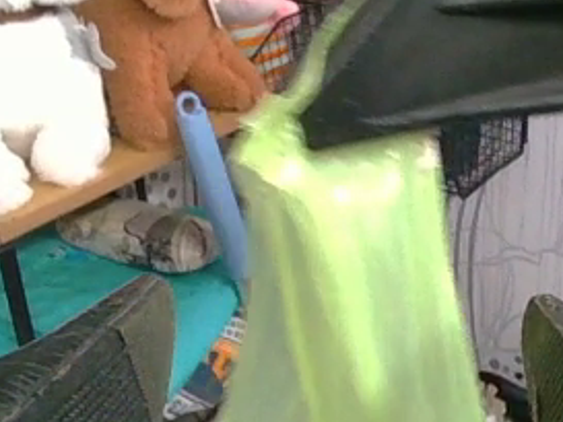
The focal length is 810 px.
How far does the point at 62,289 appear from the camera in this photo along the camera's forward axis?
646mm

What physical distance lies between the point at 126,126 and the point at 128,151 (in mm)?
19

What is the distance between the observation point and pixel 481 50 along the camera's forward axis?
0.142 metres

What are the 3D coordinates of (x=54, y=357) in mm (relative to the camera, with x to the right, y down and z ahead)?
(-29, 19, 107)

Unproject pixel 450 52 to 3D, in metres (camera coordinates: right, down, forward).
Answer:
(0.030, -0.028, 0.140)

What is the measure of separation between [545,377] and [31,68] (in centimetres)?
48.3

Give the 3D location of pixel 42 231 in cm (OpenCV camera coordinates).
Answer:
(-20.6, 1.8, 71.7)

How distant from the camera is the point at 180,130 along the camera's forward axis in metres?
0.616

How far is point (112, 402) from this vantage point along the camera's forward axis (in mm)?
119

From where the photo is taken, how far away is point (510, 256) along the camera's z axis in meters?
0.860

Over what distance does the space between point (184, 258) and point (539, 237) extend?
389mm

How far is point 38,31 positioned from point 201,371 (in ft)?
0.897

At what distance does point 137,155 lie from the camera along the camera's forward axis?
619 mm

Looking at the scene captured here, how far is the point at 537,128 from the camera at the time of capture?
781mm

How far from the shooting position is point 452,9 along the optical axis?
5.41 inches

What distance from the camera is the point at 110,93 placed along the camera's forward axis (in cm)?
62.0
